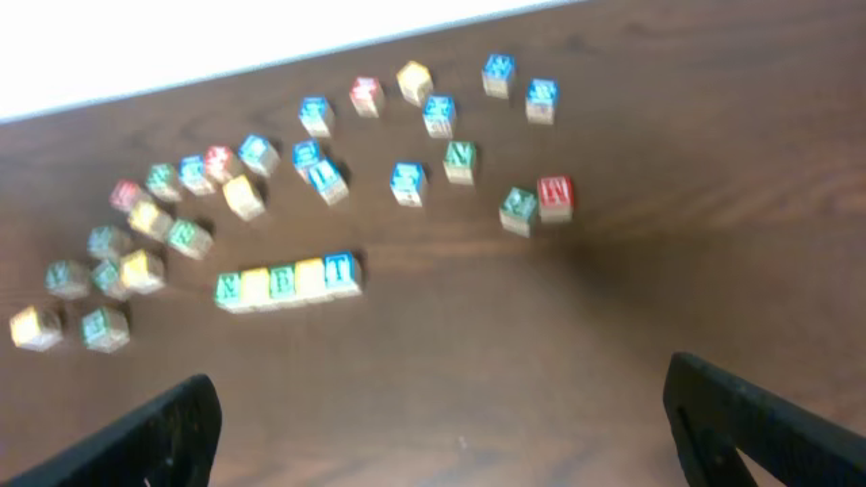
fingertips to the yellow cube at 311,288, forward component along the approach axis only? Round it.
0.31 meters in the pointing direction.

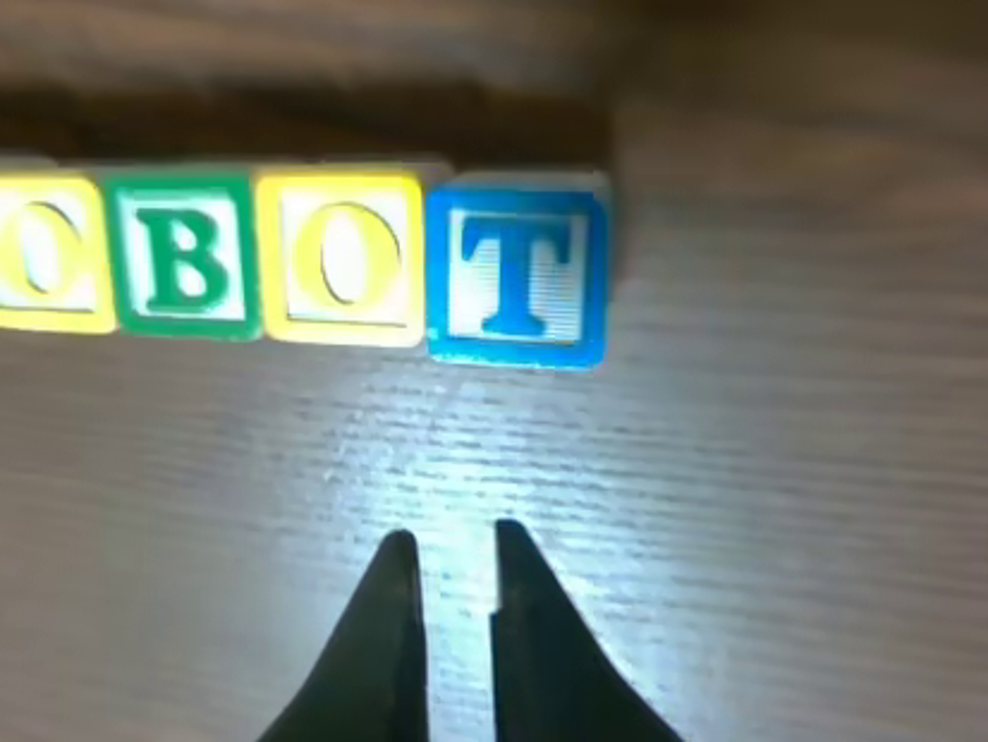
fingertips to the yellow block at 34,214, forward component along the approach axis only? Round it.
0.07 meters in the pointing direction.

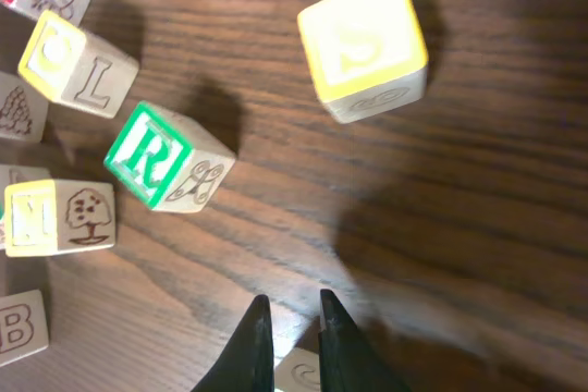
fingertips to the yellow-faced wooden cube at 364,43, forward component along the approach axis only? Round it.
0.04 meters in the pointing direction.

